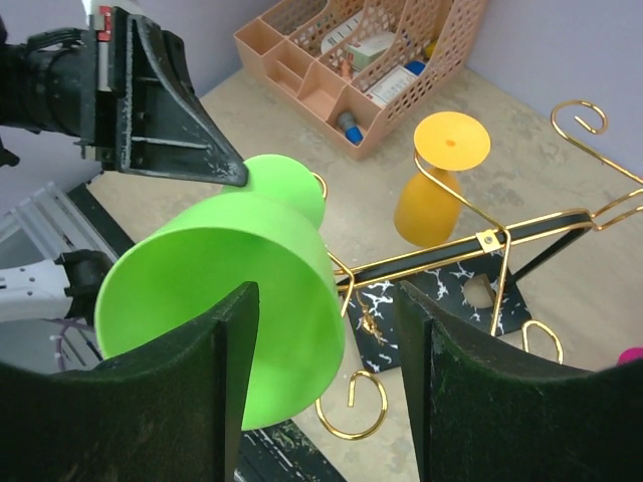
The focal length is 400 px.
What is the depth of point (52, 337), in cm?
62.4
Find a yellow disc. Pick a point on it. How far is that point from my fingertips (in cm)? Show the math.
Where the fingertips would meet: pixel (325, 288), depth ≈ 15.0 cm
Yellow disc: pixel (452, 141), depth ≈ 39.7 cm
Ahead = object depth - fingertip depth = 39.7 - 15.0 = 24.7 cm
Right of the fingertips ≈ 12.7 cm
Down from the fingertips ≈ -12.2 cm
Distance = √(ahead² + right² + down²) = √(24.7² + 12.7² + (-12.2)²) = 30.3 cm
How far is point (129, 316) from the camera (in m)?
0.142
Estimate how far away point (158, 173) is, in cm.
26.7
